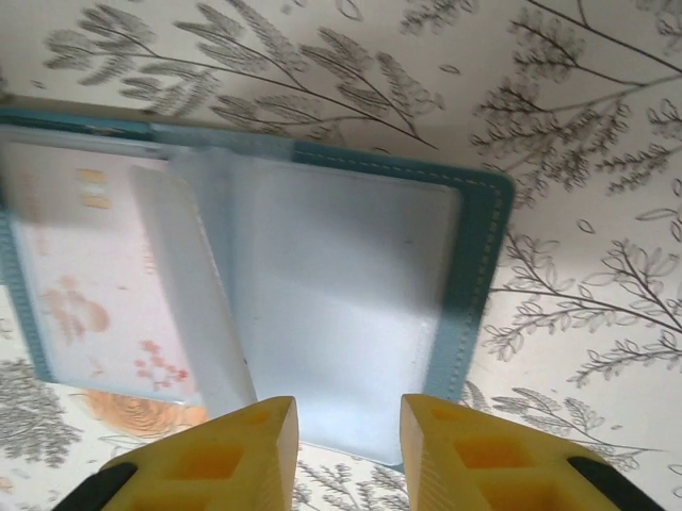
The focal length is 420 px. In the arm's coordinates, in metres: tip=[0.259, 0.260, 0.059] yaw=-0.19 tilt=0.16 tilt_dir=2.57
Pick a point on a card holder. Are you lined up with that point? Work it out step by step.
Card holder: pixel (474, 266)
Where the gripper would land: (366, 315)
Offset right in the picture ≈ 0.032 m
Offset up in the picture ≈ 0.017 m
Picture right, in the arm's axes = (cos(yaw), sin(yaw)) = (cos(-0.19), sin(-0.19)) = (0.982, -0.189)
Picture up, in the arm's axes = (-sin(yaw), cos(yaw)) = (0.189, 0.982)
Move = offset right * picture right + offset up * picture up = 0.032 * (0.982, -0.189) + 0.017 * (0.189, 0.982) = (0.035, 0.011) m
Target = tip + move = (0.259, 0.260) + (0.035, 0.011) = (0.294, 0.271) m
Length of the move = sqrt(0.035^2 + 0.011^2) = 0.037 m
Lined up (within 0.02 m)? 0.037 >= 0.02, so no
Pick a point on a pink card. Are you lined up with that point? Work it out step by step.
Pink card: pixel (85, 278)
Where the gripper would land: (366, 315)
Offset right in the picture ≈ -0.095 m
Offset up in the picture ≈ 0.009 m
Picture right, in the arm's axes = (cos(yaw), sin(yaw)) = (cos(-0.19), sin(-0.19)) = (0.982, -0.189)
Picture up, in the arm's axes = (-sin(yaw), cos(yaw)) = (0.189, 0.982)
Move = offset right * picture right + offset up * picture up = -0.095 * (0.982, -0.189) + 0.009 * (0.189, 0.982) = (-0.092, 0.027) m
Target = tip + move = (0.259, 0.260) + (-0.092, 0.027) = (0.167, 0.287) m
Length of the move = sqrt((-0.092)^2 + 0.027^2) = 0.096 m
Lined up (within 0.02 m)? 0.096 >= 0.02, so no
